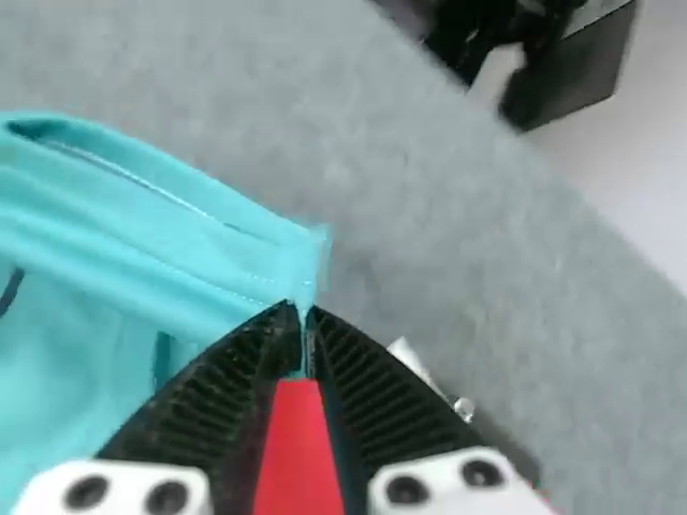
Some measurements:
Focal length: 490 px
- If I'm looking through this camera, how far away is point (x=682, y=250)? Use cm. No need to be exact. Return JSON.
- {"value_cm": 59}
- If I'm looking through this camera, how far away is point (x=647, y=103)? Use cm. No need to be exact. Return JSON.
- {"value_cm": 74}
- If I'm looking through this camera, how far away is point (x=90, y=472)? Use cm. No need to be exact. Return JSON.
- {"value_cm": 8}
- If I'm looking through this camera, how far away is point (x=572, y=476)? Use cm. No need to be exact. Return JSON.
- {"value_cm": 32}
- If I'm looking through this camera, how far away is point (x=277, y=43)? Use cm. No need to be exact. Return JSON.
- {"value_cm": 28}
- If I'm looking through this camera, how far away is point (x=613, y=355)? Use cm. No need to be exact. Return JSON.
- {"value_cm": 34}
